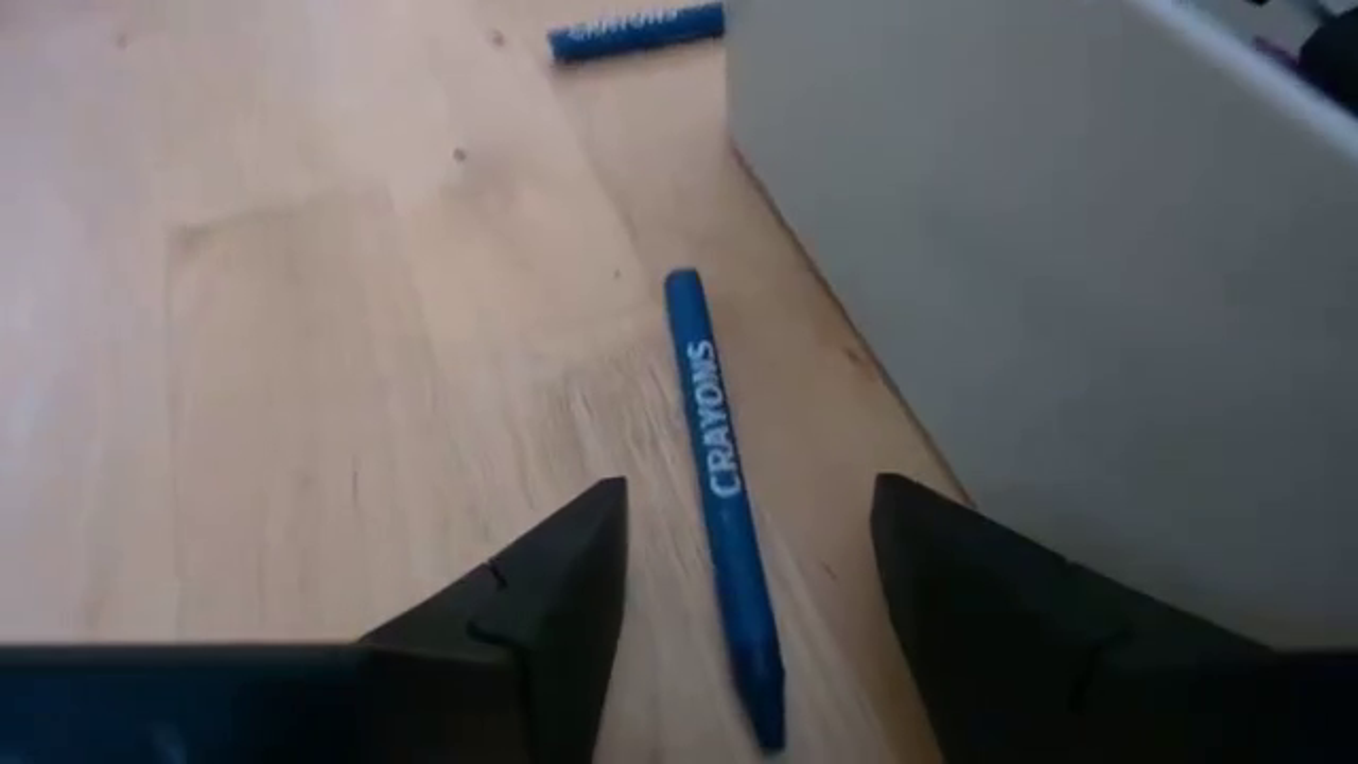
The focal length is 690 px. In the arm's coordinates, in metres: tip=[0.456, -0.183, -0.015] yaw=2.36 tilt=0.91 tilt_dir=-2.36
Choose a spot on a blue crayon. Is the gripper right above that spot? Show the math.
Blue crayon: pixel (720, 489)
Spot straight below the gripper: (748, 500)
Error right in the image ≈ -0.005 m
Error up in the image ≈ -0.002 m
Image right, in the arm's axes = (cos(yaw), sin(yaw)) = (cos(2.36), sin(2.36)) = (-0.710, 0.704)
Image up, in the arm's axes = (-sin(yaw), cos(yaw)) = (-0.704, -0.710)
Move = error right × image right + error up × image up = -0.005 × (-0.710, 0.704) + (-0.002) × (-0.704, -0.710) = (0.005, -0.002) m
New position = tip + move = (0.456, -0.183) + (0.005, -0.002) = (0.461, -0.185) m
Distance to move = √(0.005² + (-0.002)²) = 0.005 m
Lined up (within 0.02 m)? 0.005 < 0.02, so yes
